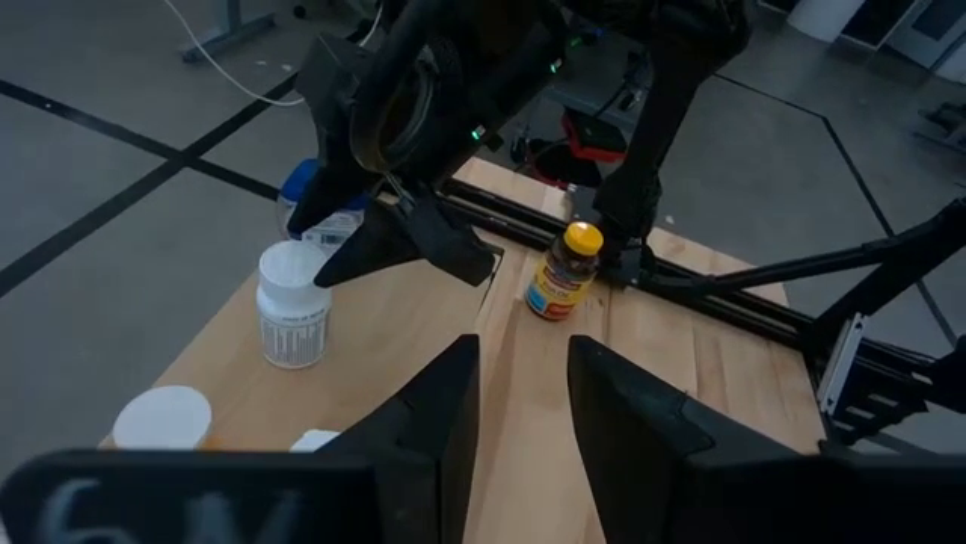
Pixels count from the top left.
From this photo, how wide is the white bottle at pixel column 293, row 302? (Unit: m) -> Approximately 0.047 meters
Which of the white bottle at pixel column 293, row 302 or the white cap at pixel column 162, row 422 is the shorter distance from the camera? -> The white cap
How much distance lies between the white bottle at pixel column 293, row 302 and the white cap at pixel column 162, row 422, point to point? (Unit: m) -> Approximately 0.101 meters
